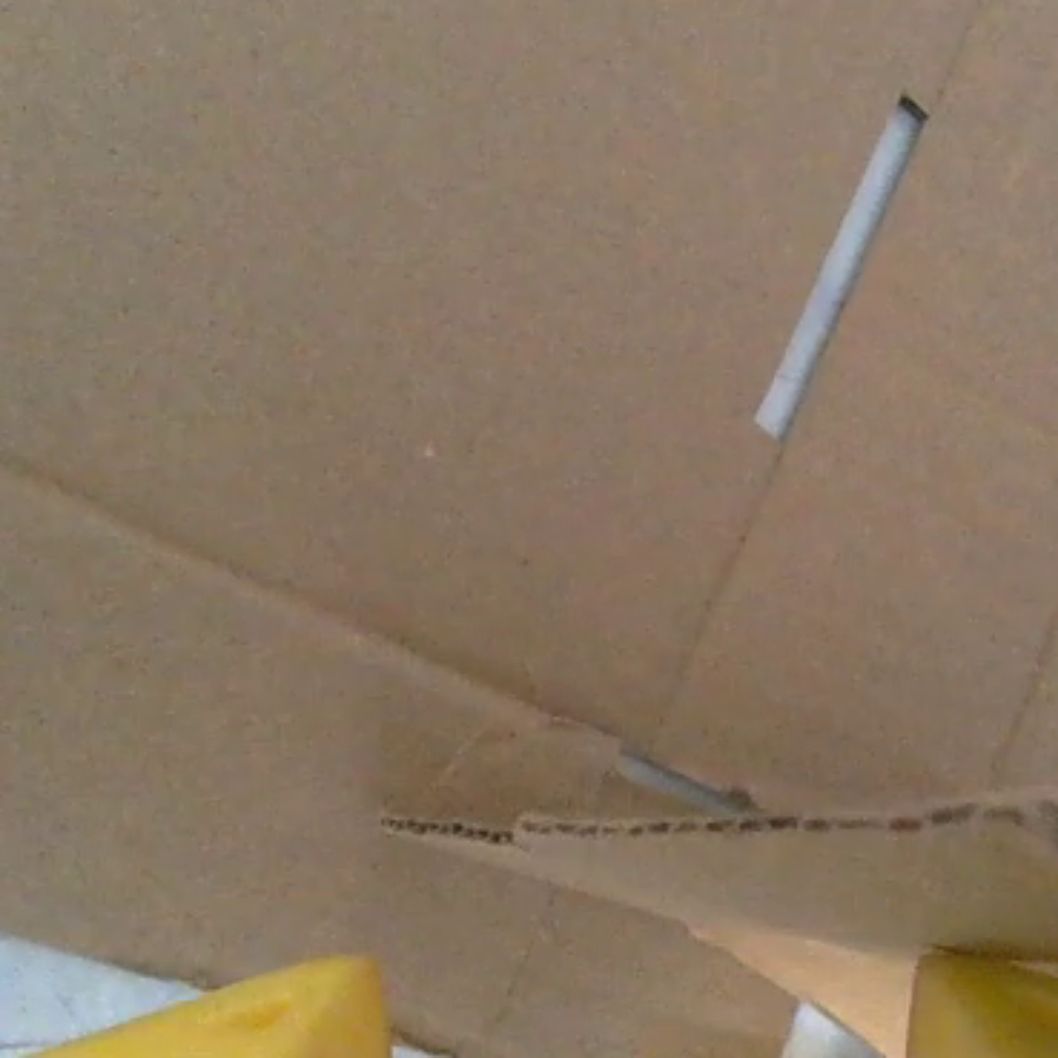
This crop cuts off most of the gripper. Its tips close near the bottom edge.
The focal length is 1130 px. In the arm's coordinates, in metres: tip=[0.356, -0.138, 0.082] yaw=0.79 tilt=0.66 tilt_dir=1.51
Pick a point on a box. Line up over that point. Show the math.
Box: pixel (270, 313)
Spot straight below the gripper: (414, 853)
Error right in the picture ≈ -0.017 m
Error up in the picture ≈ 0.067 m
Picture right, in the arm's axes = (cos(yaw), sin(yaw)) = (cos(0.79), sin(0.79)) = (0.704, 0.710)
Picture up, in the arm's axes = (-sin(yaw), cos(yaw)) = (-0.710, 0.704)
Move = error right × picture right + error up × picture up = -0.017 × (0.704, 0.710) + 0.067 × (-0.710, 0.704) = (-0.060, 0.035) m
Goal = tip + move = (0.356, -0.138) + (-0.060, 0.035) = (0.296, -0.103) m
Length of the move = √((-0.060)² + 0.035²) = 0.069 m
Lined up already (within 0.02 m)? 0.069 ≥ 0.02, so no
